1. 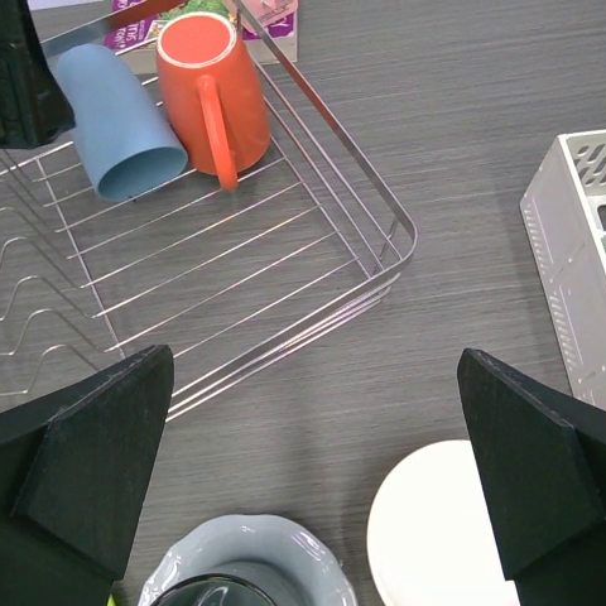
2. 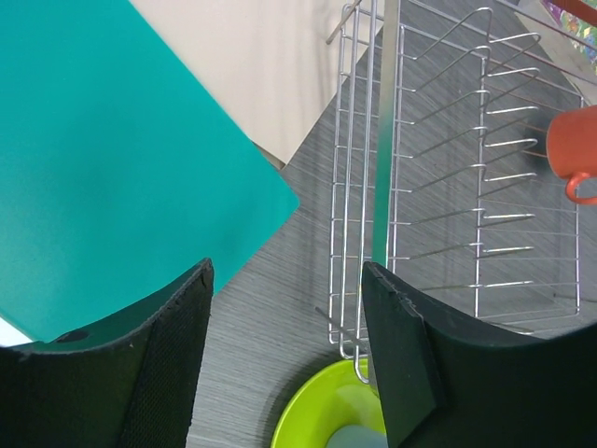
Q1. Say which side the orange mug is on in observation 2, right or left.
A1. right

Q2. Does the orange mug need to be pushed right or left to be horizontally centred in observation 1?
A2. right

